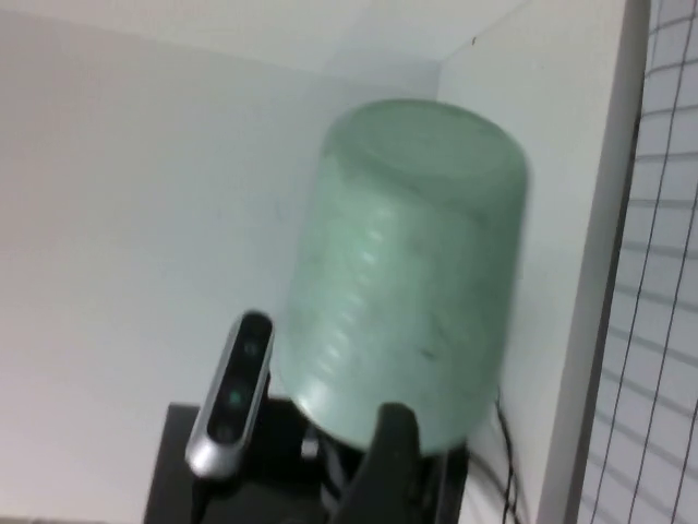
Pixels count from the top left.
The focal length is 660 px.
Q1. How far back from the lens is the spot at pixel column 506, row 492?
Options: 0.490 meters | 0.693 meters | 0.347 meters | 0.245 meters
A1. 0.693 meters

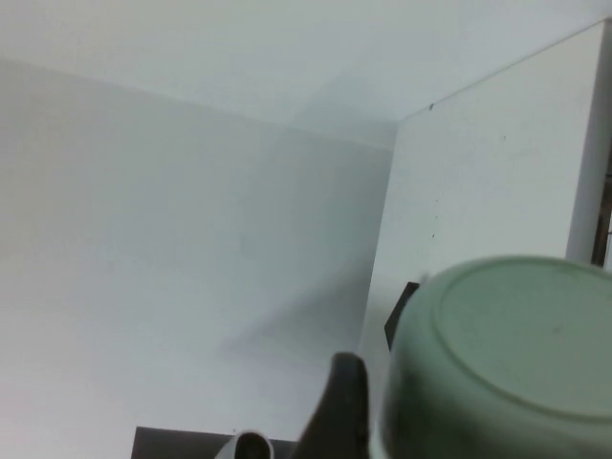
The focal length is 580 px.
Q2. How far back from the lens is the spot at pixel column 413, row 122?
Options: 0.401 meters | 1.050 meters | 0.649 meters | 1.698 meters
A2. 1.050 meters

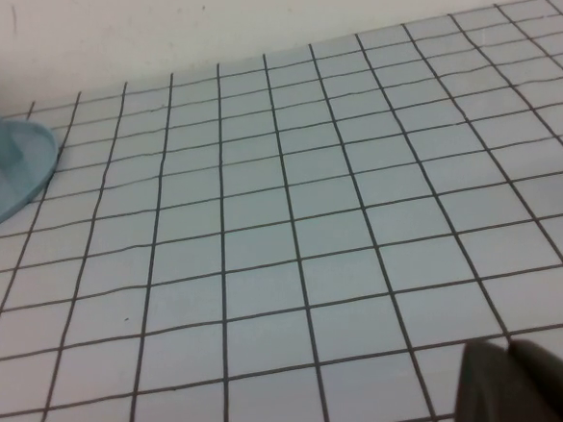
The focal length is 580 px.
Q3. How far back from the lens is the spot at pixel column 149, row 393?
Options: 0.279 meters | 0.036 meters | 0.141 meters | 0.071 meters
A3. 0.279 meters

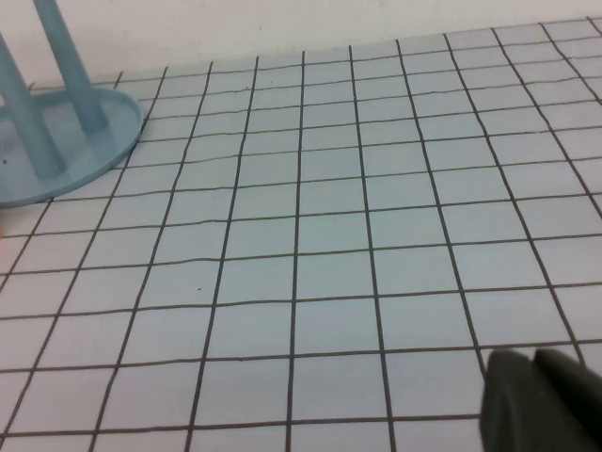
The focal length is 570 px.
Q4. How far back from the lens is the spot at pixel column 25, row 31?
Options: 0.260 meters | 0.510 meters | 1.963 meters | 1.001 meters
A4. 0.510 meters

